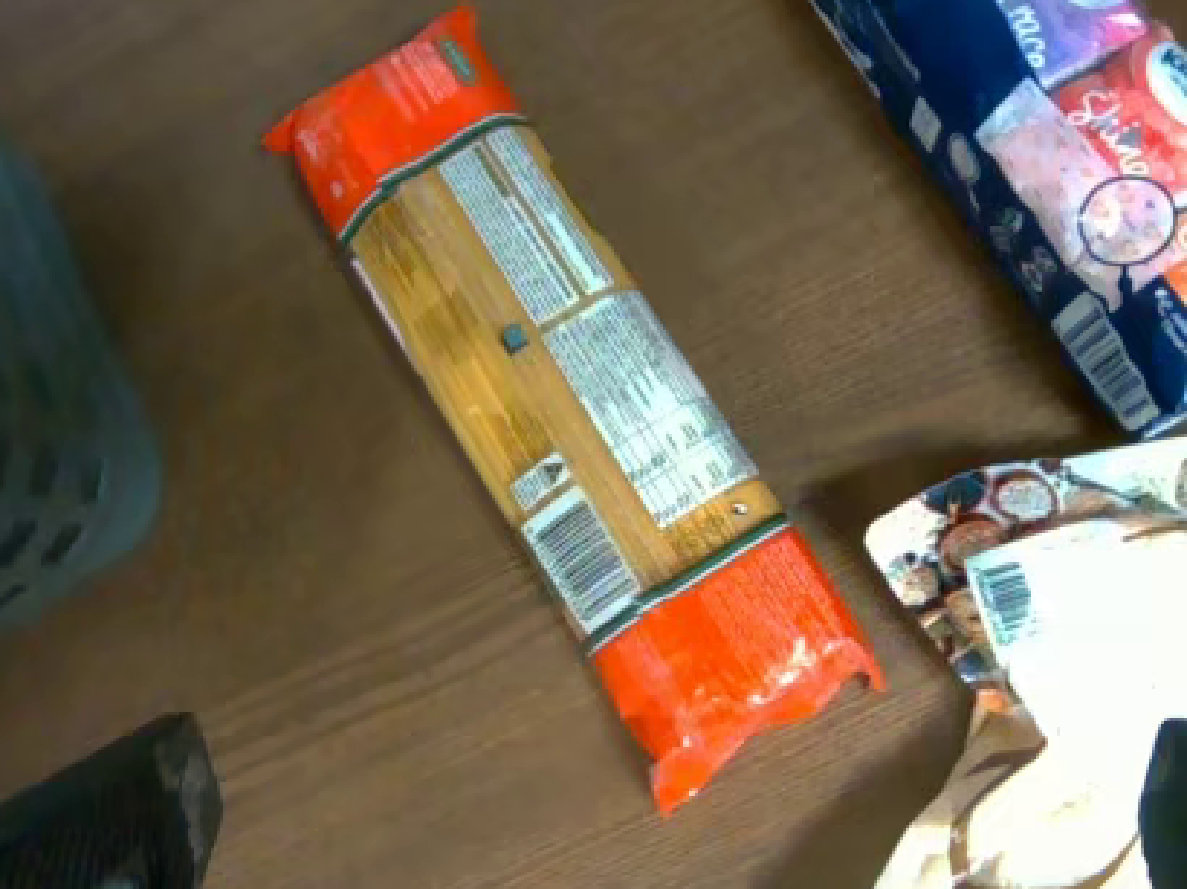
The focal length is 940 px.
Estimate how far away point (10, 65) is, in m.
0.424
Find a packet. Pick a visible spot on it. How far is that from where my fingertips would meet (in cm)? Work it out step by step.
Where the fingertips would meet: pixel (679, 766), depth ≈ 9.5 cm
Packet: pixel (710, 624), depth ≈ 30.5 cm
Forward = object depth - fingertip depth = 30.5 - 9.5 = 21.0 cm
Right of the fingertips ≈ 1.0 cm
Down from the fingertips ≈ 3.1 cm
Distance = √(forward² + right² + down²) = √(21.0² + 1.0² + 3.1²) = 21.3 cm
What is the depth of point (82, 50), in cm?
41.9
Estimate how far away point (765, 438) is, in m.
0.348
